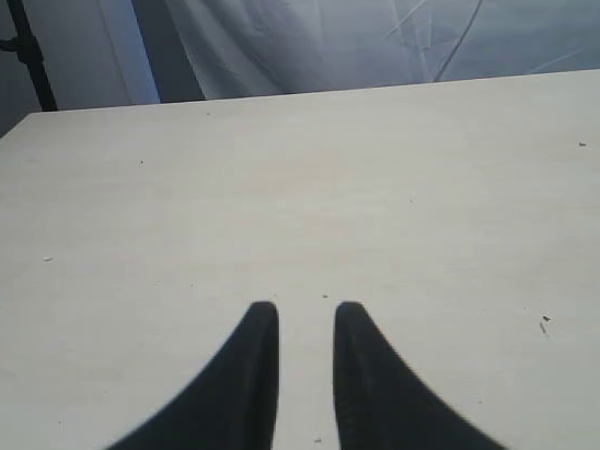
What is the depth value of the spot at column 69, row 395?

31.0 centimetres

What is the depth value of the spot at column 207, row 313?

34.9 centimetres

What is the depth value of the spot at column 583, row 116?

50.4 centimetres

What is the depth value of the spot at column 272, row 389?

10.3 centimetres

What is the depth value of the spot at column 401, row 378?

8.6 centimetres

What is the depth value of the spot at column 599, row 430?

26.3 centimetres

